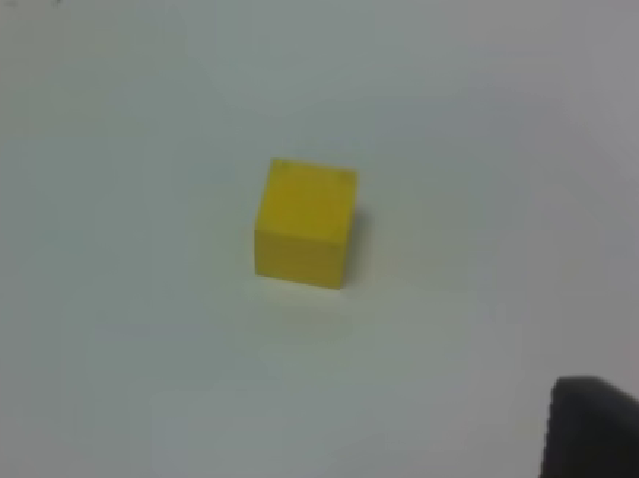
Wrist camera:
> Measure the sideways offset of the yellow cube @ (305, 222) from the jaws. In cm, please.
right: 5.5
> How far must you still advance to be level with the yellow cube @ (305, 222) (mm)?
255
